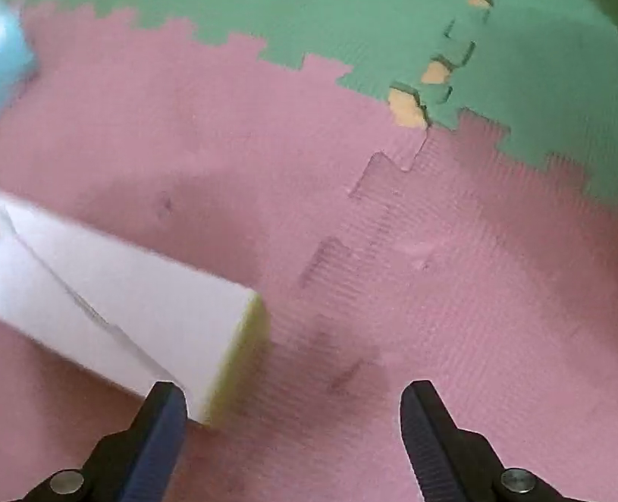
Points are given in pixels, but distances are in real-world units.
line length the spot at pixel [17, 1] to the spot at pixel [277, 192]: 38.8 centimeters
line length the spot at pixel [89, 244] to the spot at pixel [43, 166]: 11.7 centimeters
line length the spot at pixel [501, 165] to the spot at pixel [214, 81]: 18.5 centimeters
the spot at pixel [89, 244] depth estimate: 18.1 centimeters
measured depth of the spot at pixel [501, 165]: 25.1 centimeters
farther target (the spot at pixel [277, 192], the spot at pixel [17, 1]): the spot at pixel [17, 1]
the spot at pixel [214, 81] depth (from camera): 28.4 centimeters
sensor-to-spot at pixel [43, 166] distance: 25.5 centimeters
